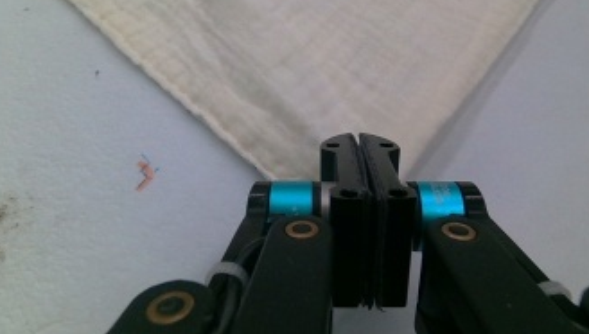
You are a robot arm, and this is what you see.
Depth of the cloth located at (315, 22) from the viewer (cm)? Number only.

15.9

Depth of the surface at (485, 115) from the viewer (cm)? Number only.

13.2

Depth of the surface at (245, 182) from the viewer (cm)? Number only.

13.0

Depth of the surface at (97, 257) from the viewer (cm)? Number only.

12.4

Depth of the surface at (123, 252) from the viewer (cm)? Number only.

12.4

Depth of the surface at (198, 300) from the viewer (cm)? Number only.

5.9

